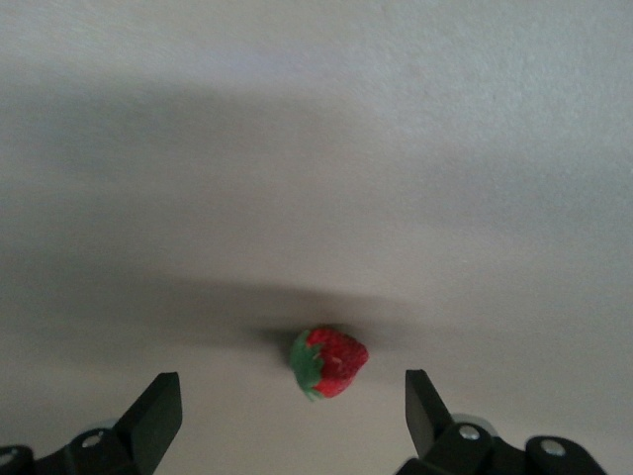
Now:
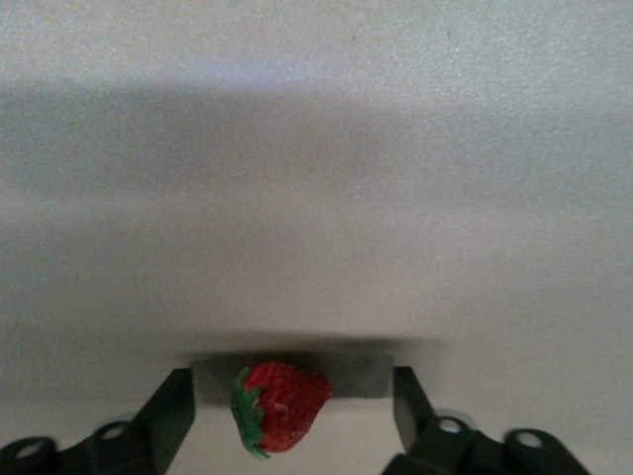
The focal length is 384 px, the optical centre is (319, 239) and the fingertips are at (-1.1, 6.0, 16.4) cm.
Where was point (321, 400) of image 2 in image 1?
[362, 361]
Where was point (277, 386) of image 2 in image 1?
[333, 346]
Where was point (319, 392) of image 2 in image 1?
[362, 355]
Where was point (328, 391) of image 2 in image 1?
[366, 356]
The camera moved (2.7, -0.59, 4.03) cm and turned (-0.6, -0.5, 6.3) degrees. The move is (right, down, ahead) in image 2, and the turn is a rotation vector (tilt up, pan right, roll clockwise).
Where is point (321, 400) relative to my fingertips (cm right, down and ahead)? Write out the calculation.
In image 1: (362, 361)
Lens distortion: small
With the camera's turn undone = (362, 361) rotated by (0.6, 0.5, -6.3) degrees = (378, 351)
Parallax in x = 378 - 321 = 57 px
Pixels from centre = 378 - 319 = 59 px
Depth = (focal length · move right - pixels from centre · move ahead) / parallax = (384 · 2.7 - 59 · 4.03) / 57 = (1036.8 - 237.77) / 57 = 799.03 / 57 = 14.0 cm
Right of the camera = (x - centre x) · depth / focal length = (321 - 319) · 14.0 / 384 = 0.1 cm
Down from the camera = (y - centre y) · depth / focal length = (400 - 239) · 14.0 / 384 = 5.9 cm
Offset = (right, down, depth) - fingertips = (0.1, 5.9, 14.0) - (-1.1, 6.0, 16.4) = (1.2, -0.1, -2.4) cm
Between the fingers? yes
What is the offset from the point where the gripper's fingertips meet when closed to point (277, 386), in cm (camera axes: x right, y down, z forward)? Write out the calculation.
In image 1: (333, 346)
Lens distortion: small
With the camera's turn undone = (333, 346) rotated by (0.6, 0.5, -6.3) degrees = (348, 339)
Parallax in x = 348 - 277 = 71 px
Pixels from centre = 348 - 319 = 29 px
Depth = (focal length · move right - pixels from centre · move ahead) / parallax = (384 · 2.7 - 29 · 4.03) / 71 = (1036.8 - 116.87) / 71 = 919.93 / 71 = 13.0 cm
Right of the camera = (x - centre x) · depth / focal length = (277 - 319) · 13.0 / 384 = -1.4 cm
Down from the camera = (y - centre y) · depth / focal length = (386 - 239) · 13.0 / 384 = 5.0 cm
Offset = (right, down, depth) - fingertips = (-1.4, 5.0, 13.0) - (-1.1, 6.0, 16.4) = (-0.3, -1.0, -3.4) cm
Between the fingers? maybe
